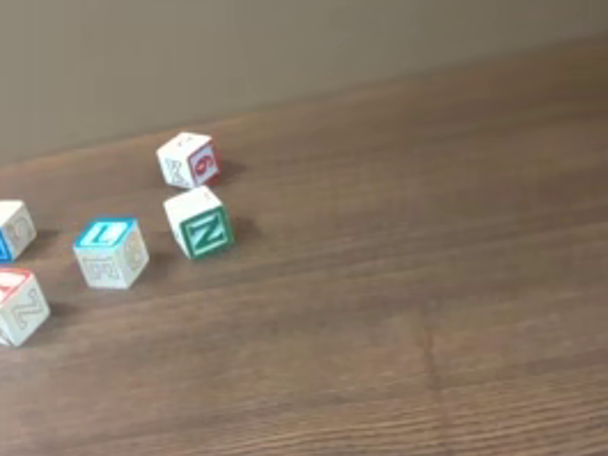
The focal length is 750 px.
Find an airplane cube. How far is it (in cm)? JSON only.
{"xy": [111, 255], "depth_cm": 43.5}
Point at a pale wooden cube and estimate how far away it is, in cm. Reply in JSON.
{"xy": [10, 305], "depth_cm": 41.2}
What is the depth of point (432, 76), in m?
0.63
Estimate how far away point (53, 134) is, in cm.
65.4
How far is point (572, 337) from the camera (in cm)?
33.6
